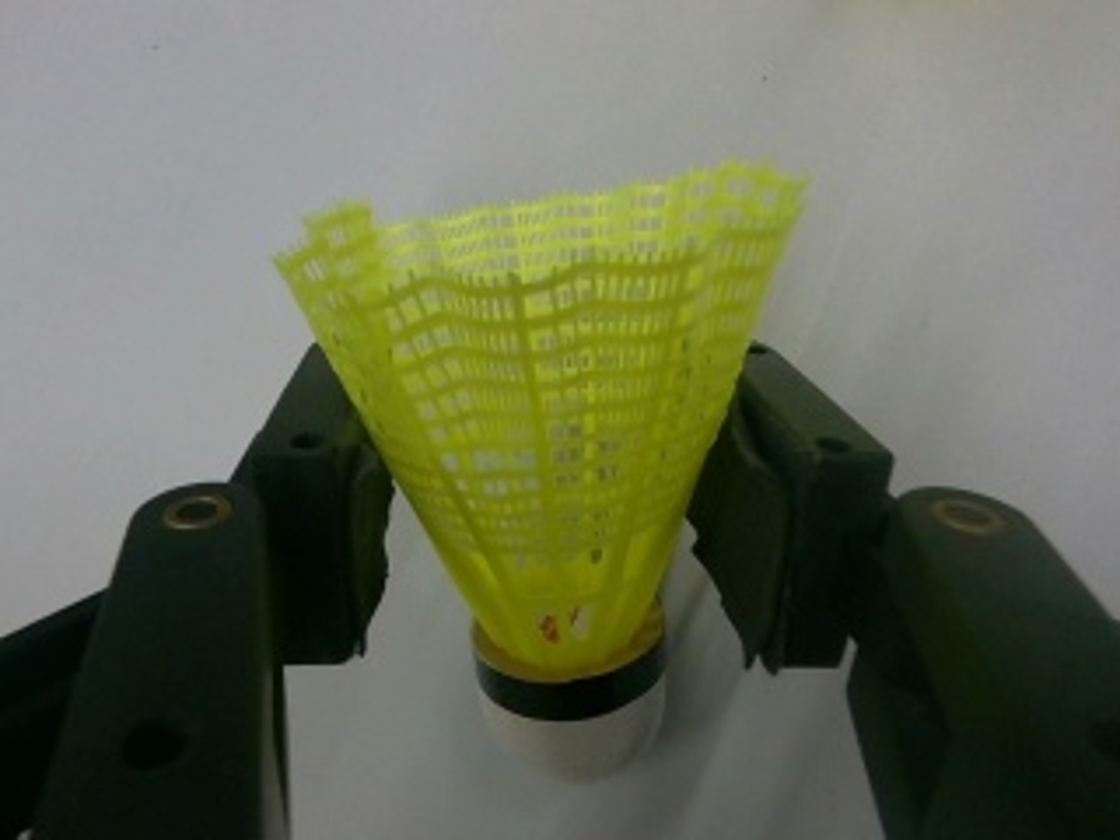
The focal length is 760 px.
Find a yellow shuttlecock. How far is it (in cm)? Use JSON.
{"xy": [547, 435], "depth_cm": 7.8}
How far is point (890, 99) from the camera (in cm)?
12.6
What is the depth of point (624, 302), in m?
0.073
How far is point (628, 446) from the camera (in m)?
0.079
